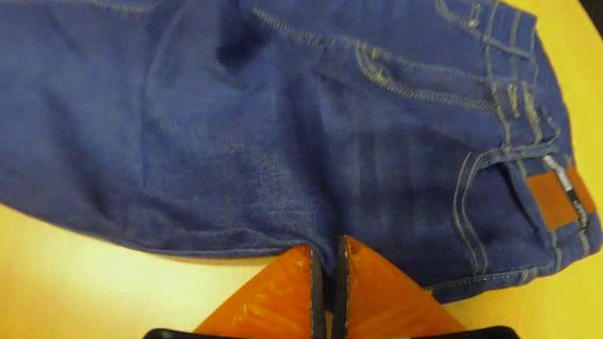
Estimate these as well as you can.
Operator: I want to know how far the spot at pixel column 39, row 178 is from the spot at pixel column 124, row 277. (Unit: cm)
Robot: Close to 8.4 centimetres.
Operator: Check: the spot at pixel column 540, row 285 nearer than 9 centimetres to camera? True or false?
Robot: false
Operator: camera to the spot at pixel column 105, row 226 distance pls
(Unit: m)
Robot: Maybe 0.171 metres.
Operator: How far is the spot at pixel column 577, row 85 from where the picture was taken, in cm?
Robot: About 27.0 centimetres.
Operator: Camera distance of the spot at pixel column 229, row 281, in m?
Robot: Looks like 0.174 metres.
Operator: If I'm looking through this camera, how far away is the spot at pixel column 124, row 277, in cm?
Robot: I'd say 16.8 centimetres.
